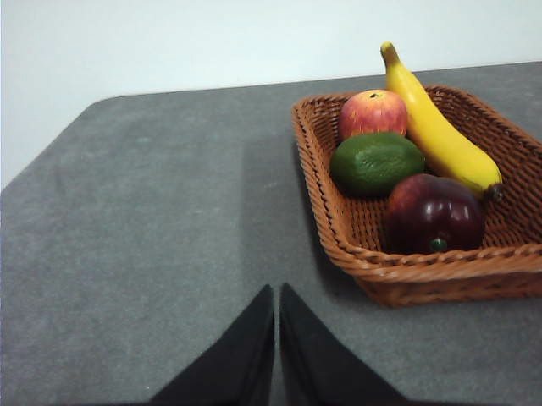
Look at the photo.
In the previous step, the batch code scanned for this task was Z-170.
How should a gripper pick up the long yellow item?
Grip it gently around the middle so that it doesn't bruise.
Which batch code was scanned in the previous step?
Z-170
Distance of the basket seen at [338, 242] from the lens in metres? Just the number.
0.226
What's the as-the-crow-flies distance from point [236, 283] to point [280, 68] in metres? Just the number.
0.501
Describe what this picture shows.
A brown woven basket holding a banana, a red apple, a green avocado-like fruit and a dark red round fruit sits on a grey table.
Is the plum seen at [434, 213] more distant from the camera than 0.5 m?
Nope
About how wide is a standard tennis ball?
A standard tennis ball is about 6.7 centimetres across.
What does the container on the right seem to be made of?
Woven wicker
I'd like to know the distance between the basket seen at [338, 242] and the plum seen at [434, 213]. Measure in metres. Just the number.
0.074
